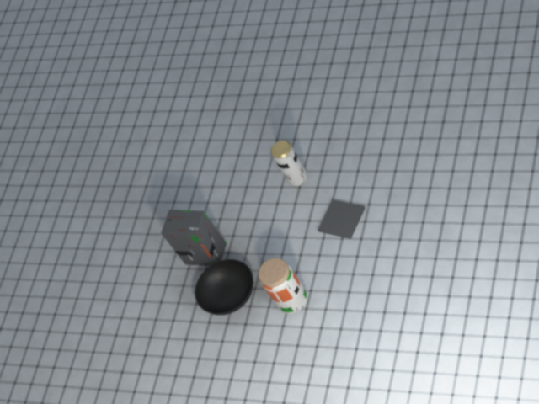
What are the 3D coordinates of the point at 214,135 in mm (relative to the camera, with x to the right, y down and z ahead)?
(-145, -174, 3682)

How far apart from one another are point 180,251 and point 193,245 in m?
0.060

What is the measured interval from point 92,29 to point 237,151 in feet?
2.370

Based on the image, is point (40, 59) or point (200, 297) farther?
point (40, 59)

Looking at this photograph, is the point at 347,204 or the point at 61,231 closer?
the point at 347,204

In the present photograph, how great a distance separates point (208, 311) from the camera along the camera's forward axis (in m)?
3.324

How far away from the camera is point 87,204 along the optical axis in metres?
3.705

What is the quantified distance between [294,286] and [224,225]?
14.03 inches

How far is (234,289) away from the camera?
3.384 meters

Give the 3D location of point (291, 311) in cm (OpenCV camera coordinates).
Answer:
(5.2, 25.8, 328.2)

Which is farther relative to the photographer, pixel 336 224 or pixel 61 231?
pixel 61 231

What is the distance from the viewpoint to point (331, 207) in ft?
11.200

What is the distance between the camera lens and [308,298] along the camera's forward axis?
330.1 centimetres

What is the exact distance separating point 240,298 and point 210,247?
144 millimetres

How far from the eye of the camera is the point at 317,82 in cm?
366.0

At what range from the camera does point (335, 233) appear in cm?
336.7

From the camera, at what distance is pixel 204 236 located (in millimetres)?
3363

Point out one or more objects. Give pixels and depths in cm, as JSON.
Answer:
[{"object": "tile", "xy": [341, 219], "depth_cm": 338.4}, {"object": "bowl", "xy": [224, 287], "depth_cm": 339.8}]
